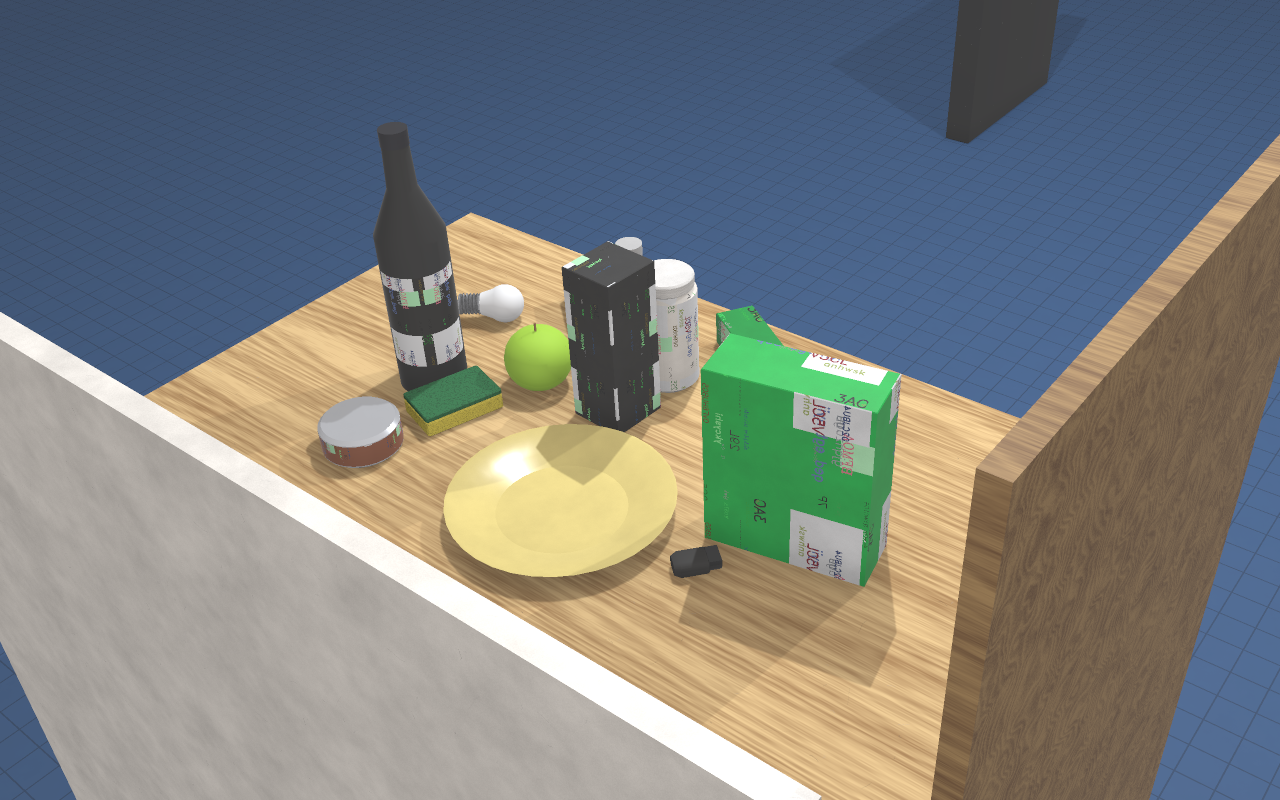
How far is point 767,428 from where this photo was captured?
111.8 centimetres

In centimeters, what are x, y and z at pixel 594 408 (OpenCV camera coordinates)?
(-4.8, 0.9, 136.9)

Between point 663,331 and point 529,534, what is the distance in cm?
27.0

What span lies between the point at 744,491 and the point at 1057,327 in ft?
5.313

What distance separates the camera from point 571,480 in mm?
1303

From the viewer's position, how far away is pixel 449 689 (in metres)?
0.747

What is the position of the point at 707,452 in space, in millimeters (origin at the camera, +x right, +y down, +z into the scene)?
(60, 47, 1167)

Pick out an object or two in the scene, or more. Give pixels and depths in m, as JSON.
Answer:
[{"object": "bulb", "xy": [493, 303], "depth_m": 1.526}, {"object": "box", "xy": [798, 456], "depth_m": 1.119}]

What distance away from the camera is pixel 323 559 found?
770mm

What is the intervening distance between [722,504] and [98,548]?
53.1cm

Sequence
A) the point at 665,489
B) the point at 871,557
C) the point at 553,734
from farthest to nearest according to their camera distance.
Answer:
the point at 665,489
the point at 871,557
the point at 553,734

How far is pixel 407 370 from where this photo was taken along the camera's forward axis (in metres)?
1.426

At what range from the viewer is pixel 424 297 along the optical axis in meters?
1.365

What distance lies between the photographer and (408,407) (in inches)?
55.19

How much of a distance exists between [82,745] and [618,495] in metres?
0.676

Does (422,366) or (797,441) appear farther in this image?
(422,366)

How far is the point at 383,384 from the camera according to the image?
1461 millimetres

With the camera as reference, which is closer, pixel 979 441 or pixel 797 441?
pixel 797 441
